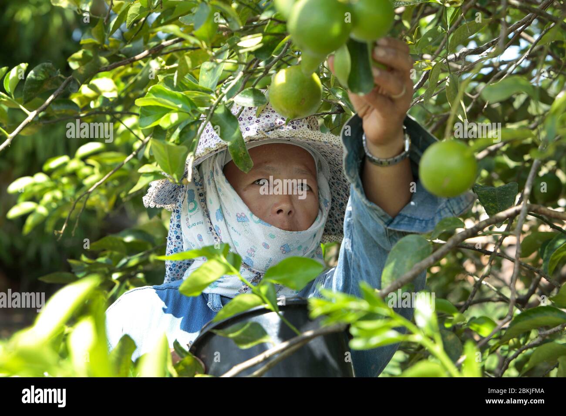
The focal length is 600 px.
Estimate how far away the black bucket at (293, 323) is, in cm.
73.0
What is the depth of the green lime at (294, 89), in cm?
68.7
